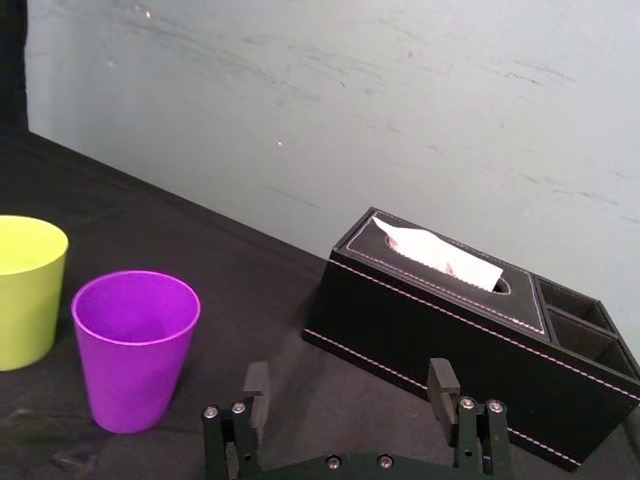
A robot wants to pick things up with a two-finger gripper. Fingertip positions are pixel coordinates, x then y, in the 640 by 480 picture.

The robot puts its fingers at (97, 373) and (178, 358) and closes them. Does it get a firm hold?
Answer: No

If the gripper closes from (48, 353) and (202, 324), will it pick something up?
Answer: Yes

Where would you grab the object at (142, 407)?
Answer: [[49, 346], [212, 343]]

